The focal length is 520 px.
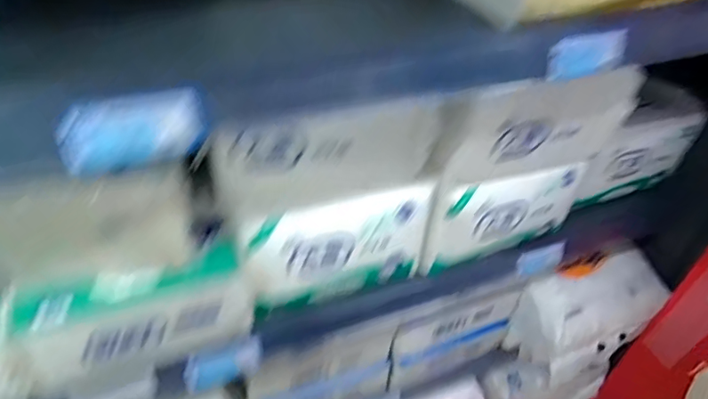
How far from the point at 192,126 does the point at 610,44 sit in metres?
0.405

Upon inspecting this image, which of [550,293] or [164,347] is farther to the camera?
[550,293]

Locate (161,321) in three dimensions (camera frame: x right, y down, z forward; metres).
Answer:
(-0.203, 0.128, 0.549)

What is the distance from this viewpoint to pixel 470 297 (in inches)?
31.75

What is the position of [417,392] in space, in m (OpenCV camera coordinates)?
(0.112, 0.338, 0.917)

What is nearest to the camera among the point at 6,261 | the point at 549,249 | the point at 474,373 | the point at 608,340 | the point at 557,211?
the point at 6,261

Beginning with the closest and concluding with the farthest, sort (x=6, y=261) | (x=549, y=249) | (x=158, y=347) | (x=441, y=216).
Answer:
(x=6, y=261) → (x=158, y=347) → (x=441, y=216) → (x=549, y=249)

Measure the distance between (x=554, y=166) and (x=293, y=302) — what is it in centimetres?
36.7

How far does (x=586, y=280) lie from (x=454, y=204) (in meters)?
0.398

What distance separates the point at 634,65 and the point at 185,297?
0.536 metres

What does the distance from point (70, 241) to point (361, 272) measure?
320 millimetres

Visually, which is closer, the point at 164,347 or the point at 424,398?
the point at 164,347

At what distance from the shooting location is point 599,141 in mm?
689

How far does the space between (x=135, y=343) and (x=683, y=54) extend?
0.667 metres

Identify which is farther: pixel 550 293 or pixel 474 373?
pixel 474 373

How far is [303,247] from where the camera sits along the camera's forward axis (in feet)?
1.928

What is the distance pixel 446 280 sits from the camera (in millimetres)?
741

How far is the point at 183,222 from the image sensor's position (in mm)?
506

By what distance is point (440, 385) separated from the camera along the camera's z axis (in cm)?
94.6

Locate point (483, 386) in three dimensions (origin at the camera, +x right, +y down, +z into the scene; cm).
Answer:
(25.4, 36.7, 102.4)

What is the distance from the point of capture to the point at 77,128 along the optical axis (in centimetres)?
35.6

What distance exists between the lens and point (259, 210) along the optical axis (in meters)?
0.569

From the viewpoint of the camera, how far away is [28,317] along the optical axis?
0.489m
